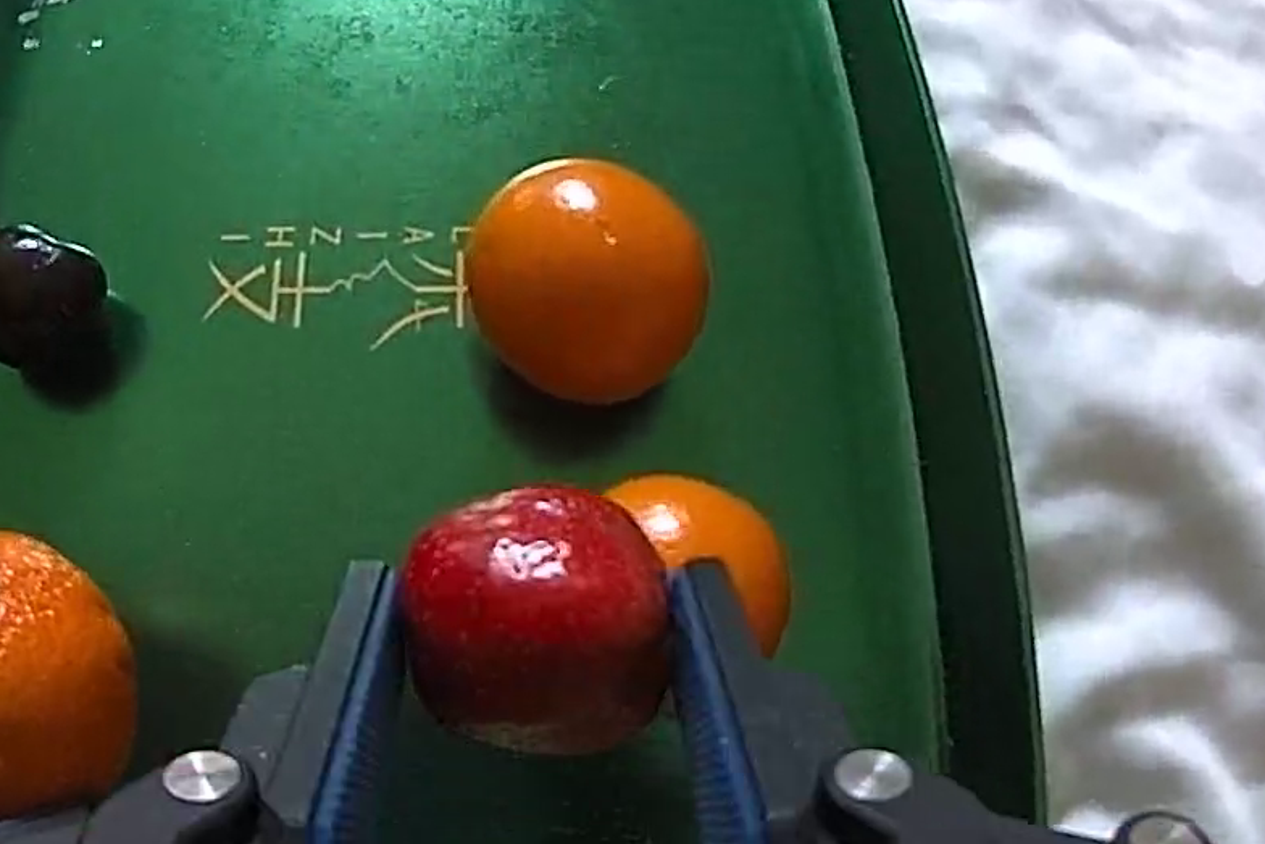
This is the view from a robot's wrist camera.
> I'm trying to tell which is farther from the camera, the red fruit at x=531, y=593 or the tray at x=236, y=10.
tray
